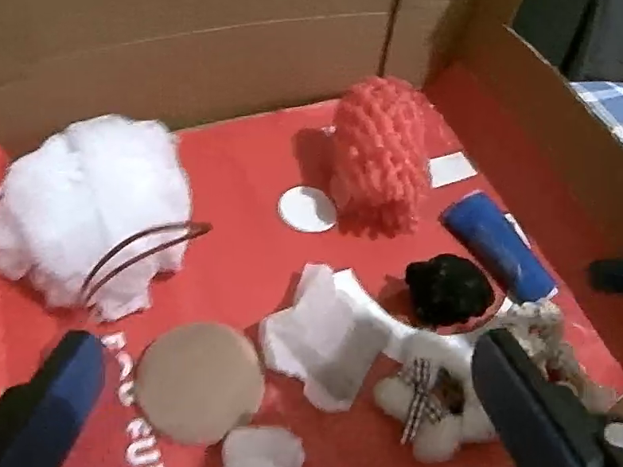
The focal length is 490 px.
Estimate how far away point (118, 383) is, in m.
0.194
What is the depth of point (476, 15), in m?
0.302
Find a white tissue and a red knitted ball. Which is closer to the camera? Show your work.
White tissue: at (261, 457), depth ≈ 16.4 cm
Red knitted ball: at (380, 184), depth ≈ 23.7 cm
Depths: 16.4 < 23.7
Answer: white tissue
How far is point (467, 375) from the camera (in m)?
0.206
